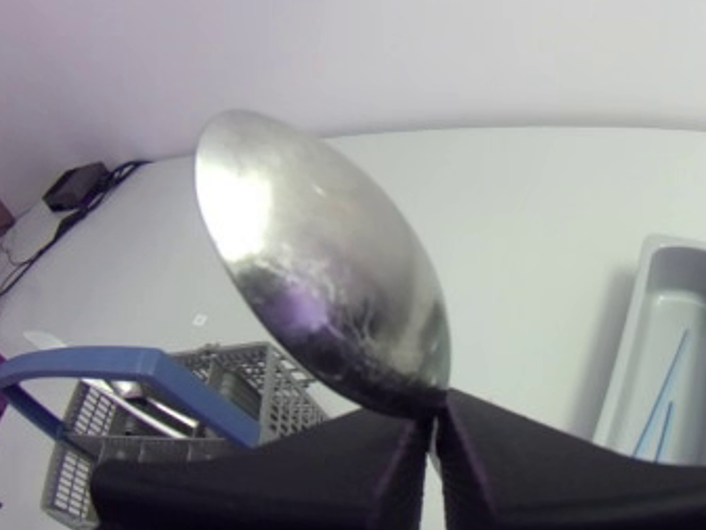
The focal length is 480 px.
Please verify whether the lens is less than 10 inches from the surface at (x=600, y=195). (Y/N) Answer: N.
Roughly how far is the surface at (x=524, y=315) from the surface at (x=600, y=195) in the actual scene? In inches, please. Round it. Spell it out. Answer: Seven inches.
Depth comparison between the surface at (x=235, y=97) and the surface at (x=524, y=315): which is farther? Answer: The surface at (x=235, y=97).
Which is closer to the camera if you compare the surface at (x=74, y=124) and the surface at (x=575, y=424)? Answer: The surface at (x=575, y=424).
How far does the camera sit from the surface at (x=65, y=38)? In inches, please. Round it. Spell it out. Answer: Thirty-four inches.
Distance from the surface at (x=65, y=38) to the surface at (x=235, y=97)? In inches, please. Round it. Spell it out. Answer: Twenty inches.
